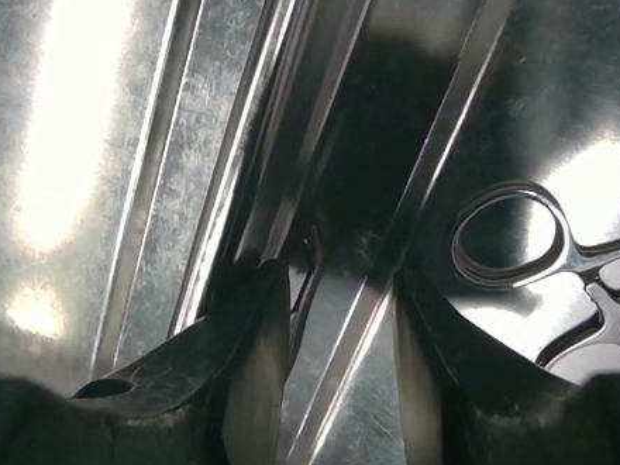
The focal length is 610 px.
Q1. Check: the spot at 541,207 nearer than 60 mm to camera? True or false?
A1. False

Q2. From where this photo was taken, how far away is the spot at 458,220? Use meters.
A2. 0.14 m

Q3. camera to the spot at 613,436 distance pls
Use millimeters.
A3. 32 mm

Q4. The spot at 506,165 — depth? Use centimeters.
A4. 13 cm

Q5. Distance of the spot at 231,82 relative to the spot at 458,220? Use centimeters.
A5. 6 cm

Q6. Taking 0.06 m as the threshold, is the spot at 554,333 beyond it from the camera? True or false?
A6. True

